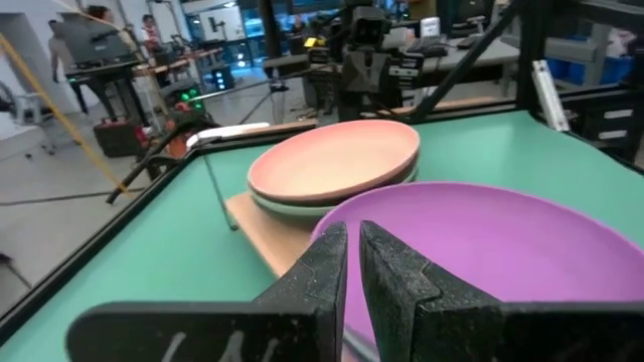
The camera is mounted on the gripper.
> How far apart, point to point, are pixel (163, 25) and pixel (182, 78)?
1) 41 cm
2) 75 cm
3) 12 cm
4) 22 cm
2)
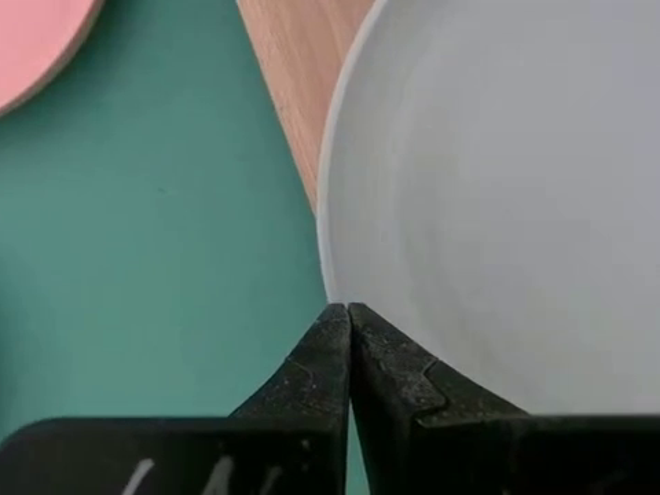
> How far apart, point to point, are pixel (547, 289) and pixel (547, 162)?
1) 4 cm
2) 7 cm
1)
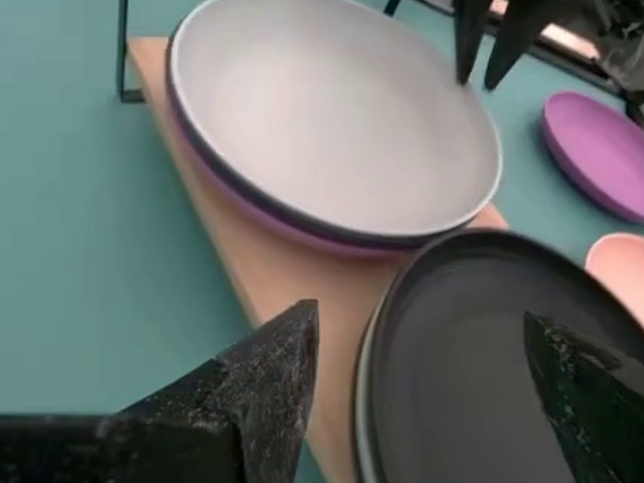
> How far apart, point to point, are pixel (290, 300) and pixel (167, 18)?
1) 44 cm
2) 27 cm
2)
